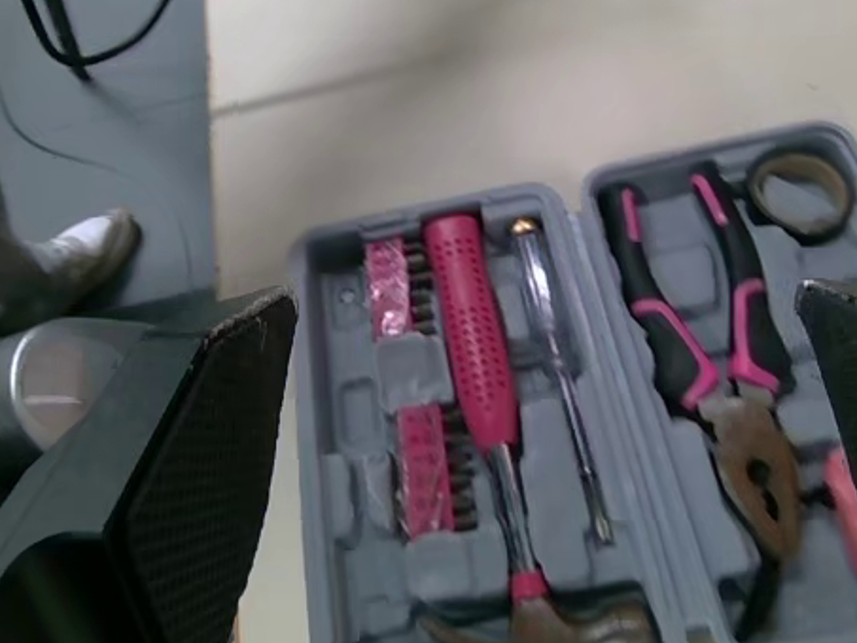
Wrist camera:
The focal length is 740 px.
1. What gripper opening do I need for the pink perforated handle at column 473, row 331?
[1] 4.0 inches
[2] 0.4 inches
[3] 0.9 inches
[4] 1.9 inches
3
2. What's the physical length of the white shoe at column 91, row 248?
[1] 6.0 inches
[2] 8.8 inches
1
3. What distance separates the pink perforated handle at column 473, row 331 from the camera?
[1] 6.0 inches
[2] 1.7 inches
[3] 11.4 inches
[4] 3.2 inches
3
